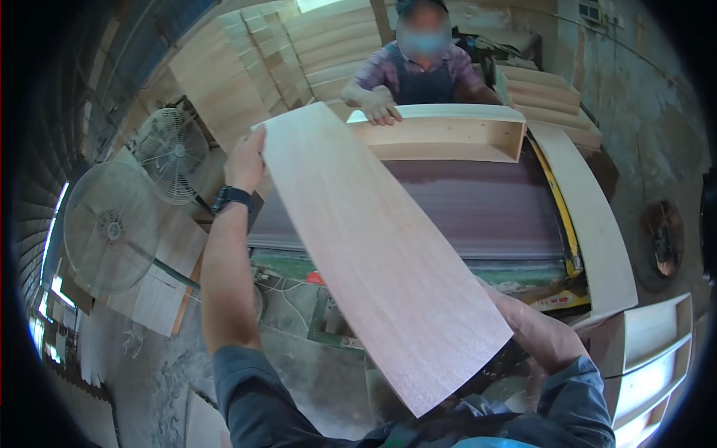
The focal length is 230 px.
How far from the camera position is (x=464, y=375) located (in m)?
0.213

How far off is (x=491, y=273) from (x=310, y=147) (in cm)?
46.3

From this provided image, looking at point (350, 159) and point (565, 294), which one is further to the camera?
point (565, 294)

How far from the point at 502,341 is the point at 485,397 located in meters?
0.420

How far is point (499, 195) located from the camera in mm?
577

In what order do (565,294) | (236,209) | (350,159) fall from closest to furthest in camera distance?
(236,209) < (350,159) < (565,294)

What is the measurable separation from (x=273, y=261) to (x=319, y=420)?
0.969 metres

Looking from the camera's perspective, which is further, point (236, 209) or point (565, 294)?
point (565, 294)

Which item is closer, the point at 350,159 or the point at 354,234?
the point at 354,234

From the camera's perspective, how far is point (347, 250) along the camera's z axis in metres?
0.284

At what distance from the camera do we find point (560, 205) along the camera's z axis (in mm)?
449

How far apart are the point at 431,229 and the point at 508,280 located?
0.312 meters

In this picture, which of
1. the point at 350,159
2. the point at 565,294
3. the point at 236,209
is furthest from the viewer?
the point at 565,294

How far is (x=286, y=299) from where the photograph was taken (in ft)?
4.480

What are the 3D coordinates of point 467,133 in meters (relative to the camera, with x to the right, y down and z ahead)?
(0.331, -0.310, 0.675)

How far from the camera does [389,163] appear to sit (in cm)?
72.7

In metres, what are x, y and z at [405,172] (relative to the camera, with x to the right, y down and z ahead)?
(0.115, -0.166, 0.703)

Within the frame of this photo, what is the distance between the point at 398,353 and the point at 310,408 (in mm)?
1159

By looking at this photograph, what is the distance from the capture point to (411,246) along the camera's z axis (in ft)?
0.959

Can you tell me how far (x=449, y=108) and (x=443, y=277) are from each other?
54.1 centimetres

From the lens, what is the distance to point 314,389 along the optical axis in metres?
1.000

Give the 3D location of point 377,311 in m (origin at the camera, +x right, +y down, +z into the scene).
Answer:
(0.010, 0.097, 0.249)

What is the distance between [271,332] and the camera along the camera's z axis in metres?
1.250
